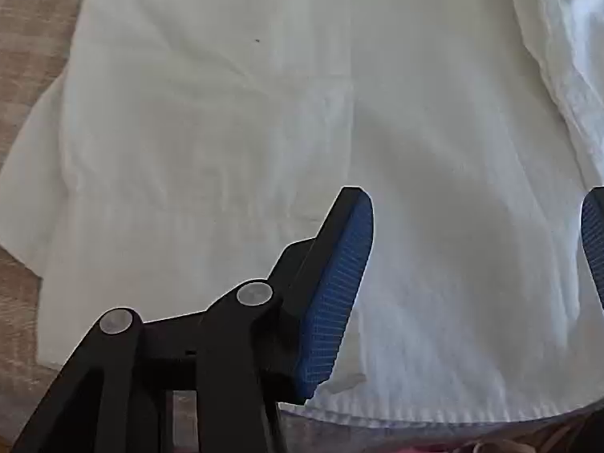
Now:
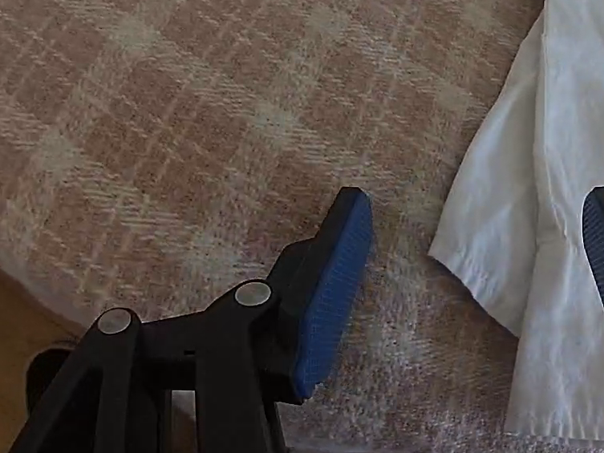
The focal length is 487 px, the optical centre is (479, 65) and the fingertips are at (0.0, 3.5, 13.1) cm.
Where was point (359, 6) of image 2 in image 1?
out of view
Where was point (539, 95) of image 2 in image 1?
[65, 84]
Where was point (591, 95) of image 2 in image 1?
[124, 64]
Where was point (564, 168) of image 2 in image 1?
[90, 136]
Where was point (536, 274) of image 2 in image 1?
[62, 228]
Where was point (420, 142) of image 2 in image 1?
out of view
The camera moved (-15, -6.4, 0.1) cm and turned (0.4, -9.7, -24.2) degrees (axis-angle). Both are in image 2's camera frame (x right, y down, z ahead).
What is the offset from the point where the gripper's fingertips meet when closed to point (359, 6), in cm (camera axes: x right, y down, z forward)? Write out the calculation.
Same point in image 1: out of view, so can't triangulate
Depth ≈ 15.8 cm
Right of the camera = (x - centre x) × depth / focal length = (359 - 479) × 15.8 / 487 = -3.9 cm
Down from the camera = (y - centre y) × depth / focal length = (6 - 65) × 15.8 / 487 = -1.9 cm
Offset = (right, down, depth) - fingertips = (-3.9, -1.9, 15.8) - (0.0, 3.5, 13.1) = (-3.9, -5.4, 2.7) cm
Between the fingers? no
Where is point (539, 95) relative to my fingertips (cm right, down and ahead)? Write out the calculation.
Same point in image 1: (65, 84)
Lens distortion: too large to triangulate
Depth ≈ 17.5 cm
Right of the camera = (x - centre x) × depth / focal length = (539 - 479) × 17.5 / 487 = 2.2 cm
Down from the camera = (y - centre y) × depth / focal length = (95 - 65) × 17.5 / 487 = 1.1 cm
Offset = (right, down, depth) - fingertips = (2.2, 1.1, 17.5) - (0.0, 3.5, 13.1) = (2.2, -2.4, 4.4) cm
Between the fingers? no
